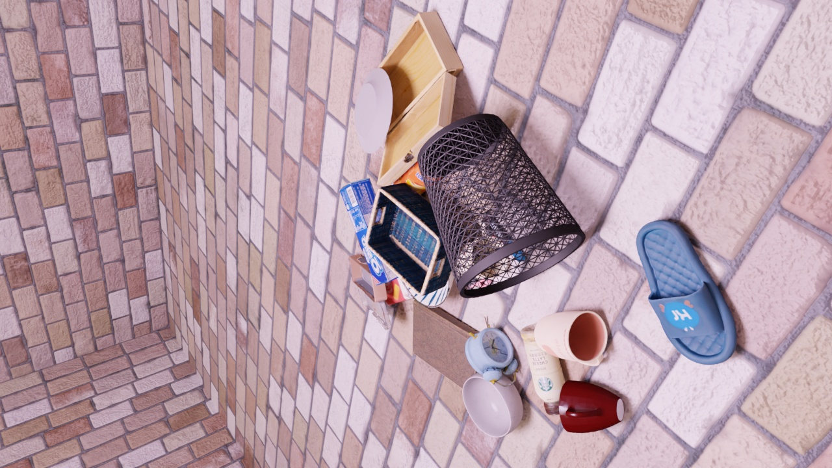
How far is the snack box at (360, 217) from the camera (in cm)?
128.3
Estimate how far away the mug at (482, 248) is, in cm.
114.8
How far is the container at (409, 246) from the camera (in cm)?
116.3
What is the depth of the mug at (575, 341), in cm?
100.6
